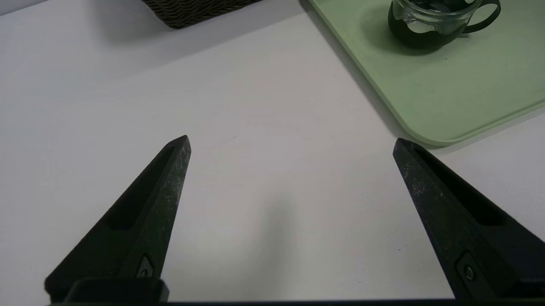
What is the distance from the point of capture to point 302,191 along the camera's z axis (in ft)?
0.764

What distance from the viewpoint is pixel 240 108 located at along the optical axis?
0.278m

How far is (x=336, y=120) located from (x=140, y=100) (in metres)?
0.209

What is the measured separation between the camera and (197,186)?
0.804 ft

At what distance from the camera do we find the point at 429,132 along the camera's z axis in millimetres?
241

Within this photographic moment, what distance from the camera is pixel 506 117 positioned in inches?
9.32

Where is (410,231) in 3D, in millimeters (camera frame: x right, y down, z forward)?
(106, 59, 210)

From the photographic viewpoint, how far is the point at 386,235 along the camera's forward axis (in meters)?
0.210

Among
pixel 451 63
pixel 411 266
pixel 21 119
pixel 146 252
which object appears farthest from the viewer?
pixel 21 119

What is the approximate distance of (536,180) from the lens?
21.6 cm

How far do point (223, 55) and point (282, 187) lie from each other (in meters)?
0.173

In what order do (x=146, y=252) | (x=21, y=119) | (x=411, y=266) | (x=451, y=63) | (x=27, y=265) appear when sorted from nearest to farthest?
(x=146, y=252), (x=411, y=266), (x=27, y=265), (x=451, y=63), (x=21, y=119)

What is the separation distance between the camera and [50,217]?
9.73 inches

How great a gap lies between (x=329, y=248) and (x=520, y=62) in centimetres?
26.0

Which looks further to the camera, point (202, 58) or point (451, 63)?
point (202, 58)

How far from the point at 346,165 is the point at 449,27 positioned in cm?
15.8

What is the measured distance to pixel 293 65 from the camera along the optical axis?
0.967ft

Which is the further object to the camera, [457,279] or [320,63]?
[320,63]

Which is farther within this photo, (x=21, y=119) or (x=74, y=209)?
(x=21, y=119)

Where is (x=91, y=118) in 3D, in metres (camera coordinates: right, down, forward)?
(-0.194, -0.039, 0.293)

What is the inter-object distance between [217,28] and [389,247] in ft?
0.991

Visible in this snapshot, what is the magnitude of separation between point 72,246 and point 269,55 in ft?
0.867

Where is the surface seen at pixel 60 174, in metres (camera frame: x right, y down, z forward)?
(-0.207, 0.020, 0.266)
